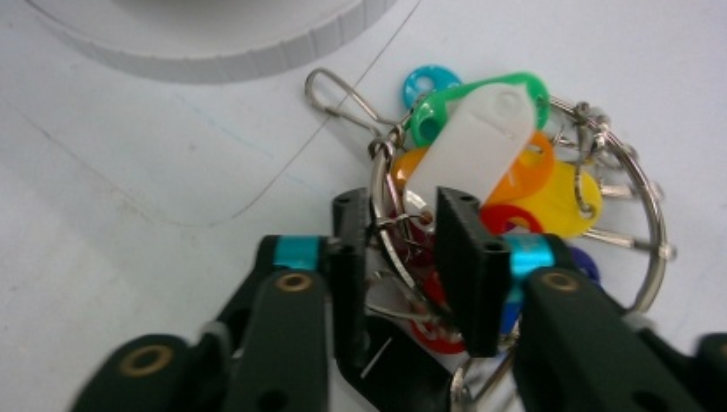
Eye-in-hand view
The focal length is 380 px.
Guess how far the spot at (295, 323) is from the lens. Use mm.
55 millimeters
Is the gap between the camera and the spot at (708, 291) smaller than 90 millimeters? Return a boolean.
False
How far off is the spot at (63, 195) from whoever took this picture? Use mm.
123 millimeters
Can you see whether the spot at (440, 202) or the spot at (367, 148) is farther from the camera?
The spot at (367, 148)
